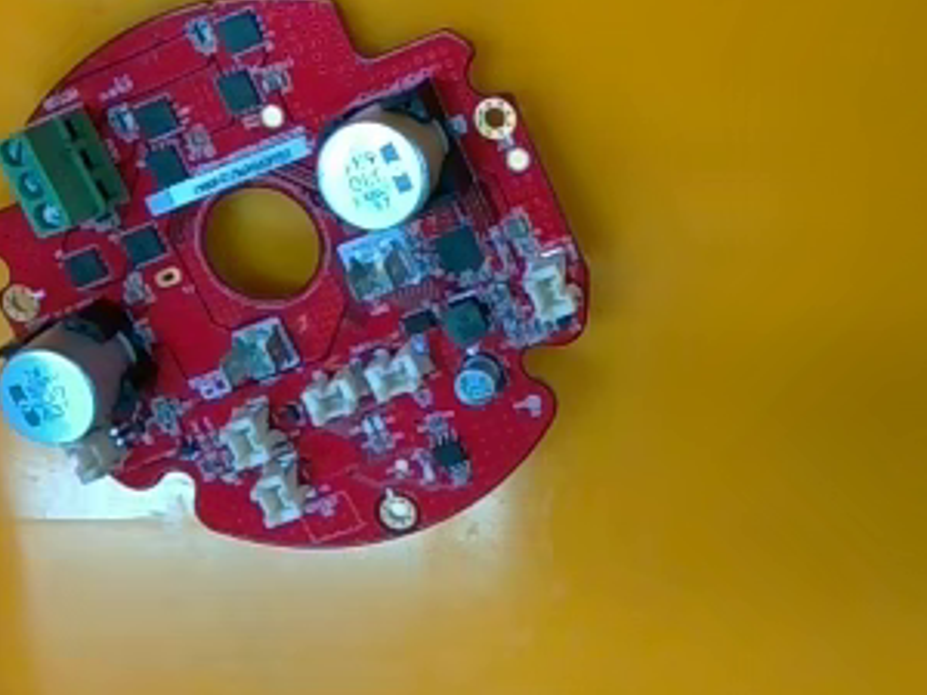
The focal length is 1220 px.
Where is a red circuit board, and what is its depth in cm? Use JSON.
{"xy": [495, 233], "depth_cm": 18.4}
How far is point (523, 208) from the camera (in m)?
0.183
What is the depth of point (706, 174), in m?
0.191
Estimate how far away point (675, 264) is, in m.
0.198
